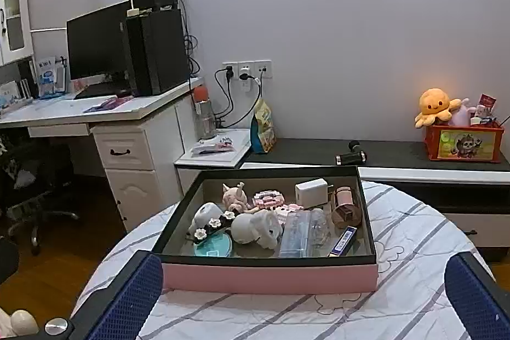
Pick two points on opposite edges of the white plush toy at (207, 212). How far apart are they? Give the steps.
Actual size ≈ 5.0 cm
Edge pixels: (190, 225), (218, 206)
Size in pixels = √((218 − 190)² + (225 − 206)²) = 34 px
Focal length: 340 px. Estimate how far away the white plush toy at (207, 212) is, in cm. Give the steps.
Depth = focal length × actual size ÷ size in pixels = 340 × 5.0 ÷ 34 = 50.0 cm
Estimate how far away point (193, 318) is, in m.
0.355
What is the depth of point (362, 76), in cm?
149.1
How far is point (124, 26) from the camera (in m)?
1.230
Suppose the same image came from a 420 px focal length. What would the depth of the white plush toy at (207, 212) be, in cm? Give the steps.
Depth = focal length × actual size ÷ size in pixels = 420 × 5.0 ÷ 34 = 61.8 cm
